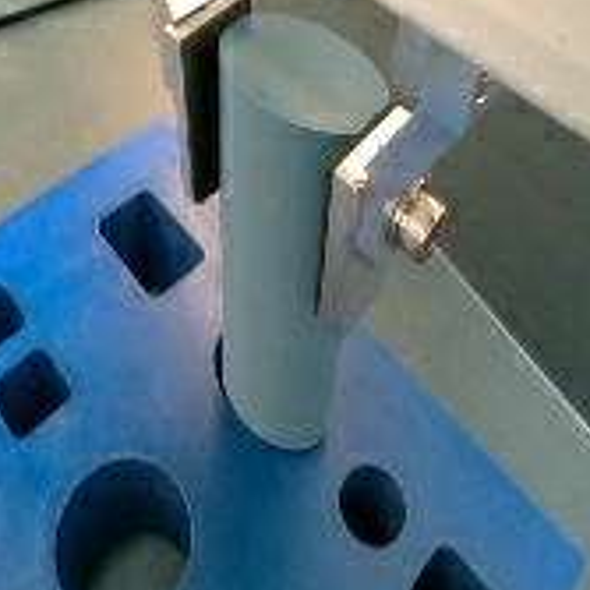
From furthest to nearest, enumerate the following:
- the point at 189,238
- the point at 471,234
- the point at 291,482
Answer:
the point at 471,234 > the point at 189,238 > the point at 291,482

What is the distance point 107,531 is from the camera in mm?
205

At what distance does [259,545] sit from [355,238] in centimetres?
9.3

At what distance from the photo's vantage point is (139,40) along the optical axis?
0.392 metres

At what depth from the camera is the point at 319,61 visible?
12.8 cm

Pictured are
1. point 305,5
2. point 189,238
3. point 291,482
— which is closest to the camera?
point 291,482

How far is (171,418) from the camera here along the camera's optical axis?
193mm

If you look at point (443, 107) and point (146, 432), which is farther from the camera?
point (146, 432)

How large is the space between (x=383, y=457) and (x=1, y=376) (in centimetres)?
14.0

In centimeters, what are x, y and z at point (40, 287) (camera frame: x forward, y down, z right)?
(21.4, -0.2, -10.2)

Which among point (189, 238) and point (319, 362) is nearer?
point (319, 362)

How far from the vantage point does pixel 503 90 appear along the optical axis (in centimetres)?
28.6

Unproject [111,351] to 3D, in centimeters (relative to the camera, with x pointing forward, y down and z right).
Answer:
(20.3, 1.6, -6.9)

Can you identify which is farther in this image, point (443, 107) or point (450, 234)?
point (450, 234)

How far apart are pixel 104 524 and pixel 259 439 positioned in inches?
2.60

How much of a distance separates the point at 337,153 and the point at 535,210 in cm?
19.5

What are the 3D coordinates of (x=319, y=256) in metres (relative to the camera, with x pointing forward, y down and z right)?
(0.133, -0.007, 0.006)

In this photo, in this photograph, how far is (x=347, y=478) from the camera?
19.4 centimetres

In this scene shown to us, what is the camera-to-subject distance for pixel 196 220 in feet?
0.794

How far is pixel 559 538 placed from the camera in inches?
7.46

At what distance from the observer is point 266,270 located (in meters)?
0.141

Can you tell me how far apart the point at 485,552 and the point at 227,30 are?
0.478 ft

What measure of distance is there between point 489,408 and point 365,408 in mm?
97
